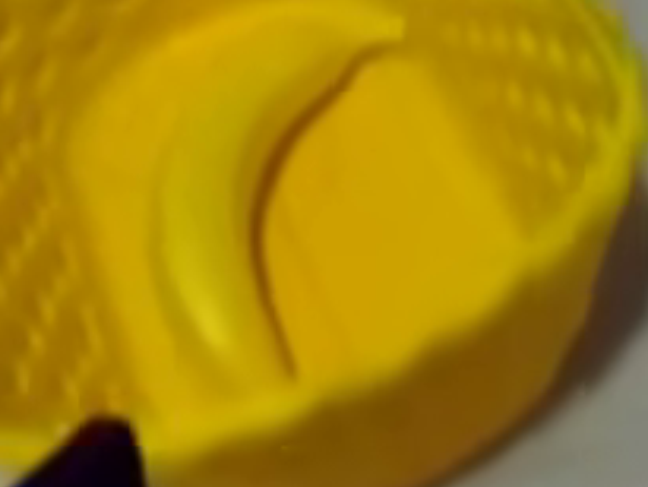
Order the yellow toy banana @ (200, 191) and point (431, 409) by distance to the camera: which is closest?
point (431, 409)
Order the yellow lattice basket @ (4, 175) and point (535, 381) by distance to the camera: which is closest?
point (535, 381)
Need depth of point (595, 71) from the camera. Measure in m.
0.288 meters
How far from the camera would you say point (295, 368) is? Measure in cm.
36.5 centimeters
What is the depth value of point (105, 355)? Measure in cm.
36.8 centimeters
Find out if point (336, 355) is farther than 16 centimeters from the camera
yes
